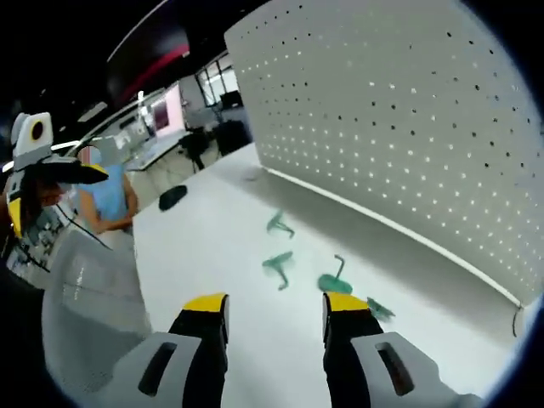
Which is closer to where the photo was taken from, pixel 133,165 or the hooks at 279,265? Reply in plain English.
The nearer one is the hooks at 279,265.
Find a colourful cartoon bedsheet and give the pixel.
I can't see the colourful cartoon bedsheet here.
